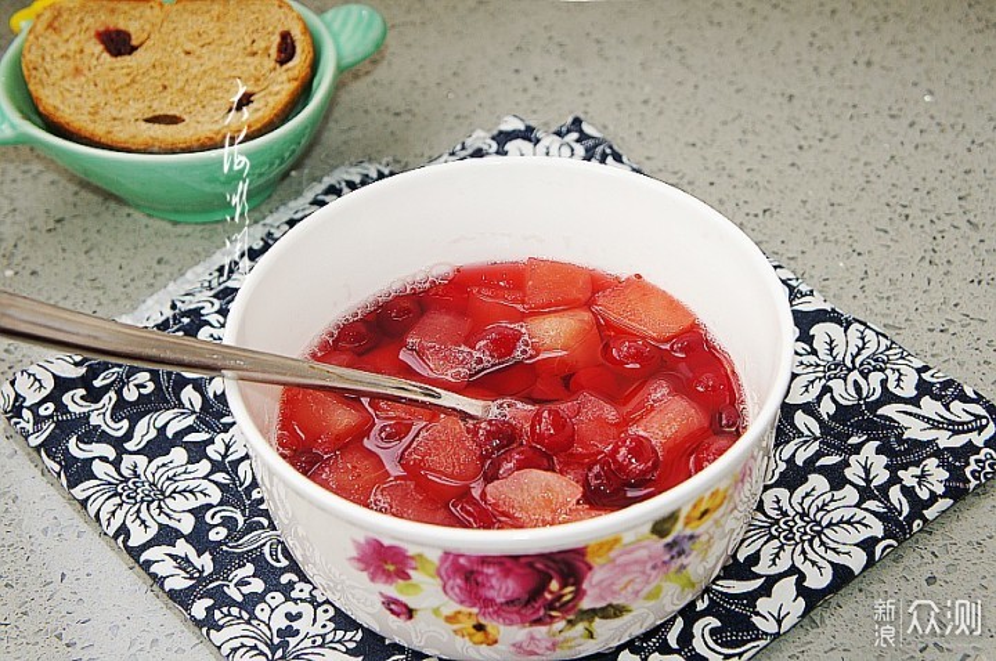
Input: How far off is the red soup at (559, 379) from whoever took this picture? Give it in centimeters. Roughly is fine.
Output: 49 cm
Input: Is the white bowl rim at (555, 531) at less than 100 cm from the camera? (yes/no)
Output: yes
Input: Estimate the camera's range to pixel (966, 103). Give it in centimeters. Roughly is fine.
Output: 66 cm
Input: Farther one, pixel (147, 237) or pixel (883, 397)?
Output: pixel (147, 237)
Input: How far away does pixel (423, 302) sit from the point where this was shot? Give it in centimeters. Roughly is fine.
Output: 52 cm
